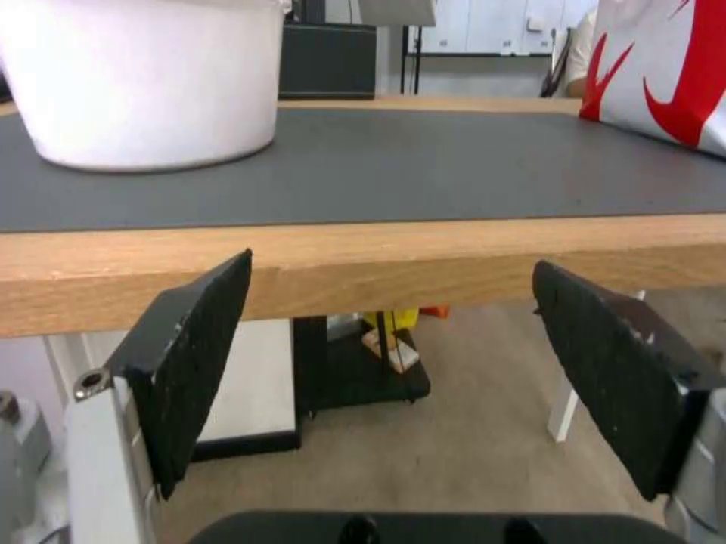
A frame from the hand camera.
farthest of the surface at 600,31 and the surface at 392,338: the surface at 392,338
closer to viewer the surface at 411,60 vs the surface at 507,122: the surface at 507,122
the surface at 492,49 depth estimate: 2.78 m
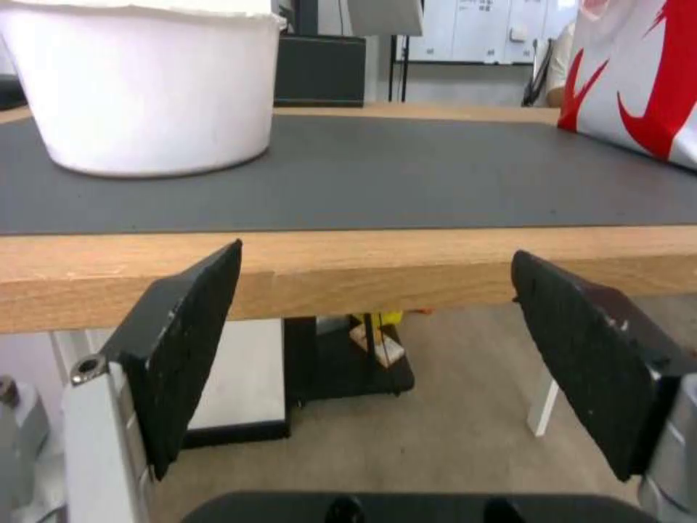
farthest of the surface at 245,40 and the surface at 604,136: the surface at 604,136
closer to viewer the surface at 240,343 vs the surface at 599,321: the surface at 599,321
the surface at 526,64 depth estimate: 2.89 m
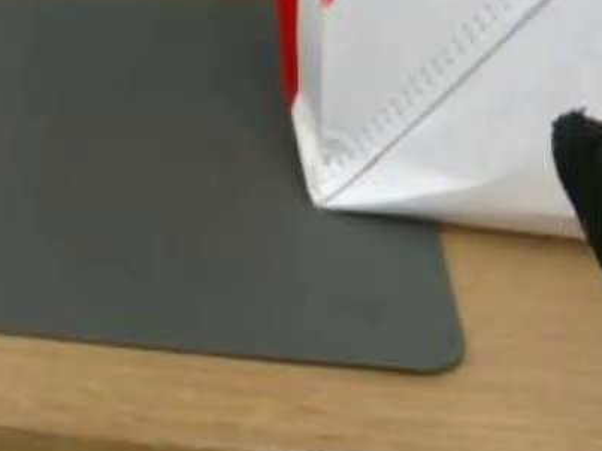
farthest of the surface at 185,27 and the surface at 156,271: the surface at 185,27
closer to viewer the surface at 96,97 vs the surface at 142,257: the surface at 142,257
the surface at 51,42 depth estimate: 0.49 m
